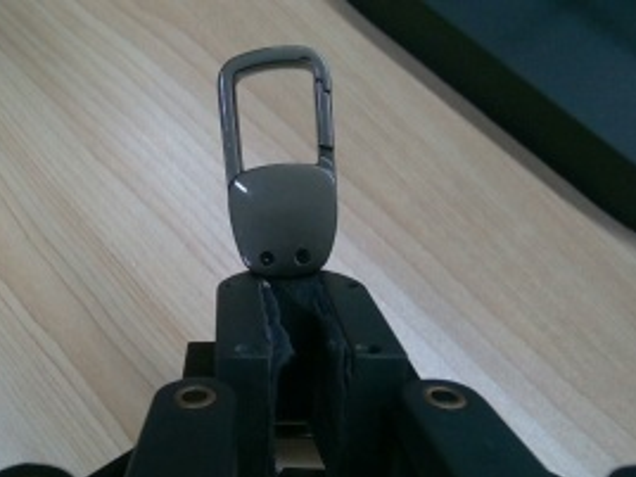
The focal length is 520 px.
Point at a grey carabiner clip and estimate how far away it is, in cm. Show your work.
Position in the image: (283, 207)
Edge pixels: (272, 49), (284, 276)
Apparent span = √((284 − 272)² + (276 − 49)²) = 227 px
Actual span ≈ 4.5 cm
Depth = focal length × actual span ÷ apparent span = 520 × 4.5 ÷ 227 = 10.3 cm
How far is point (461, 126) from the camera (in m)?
0.239
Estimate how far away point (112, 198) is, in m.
0.227
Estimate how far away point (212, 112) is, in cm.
24.1
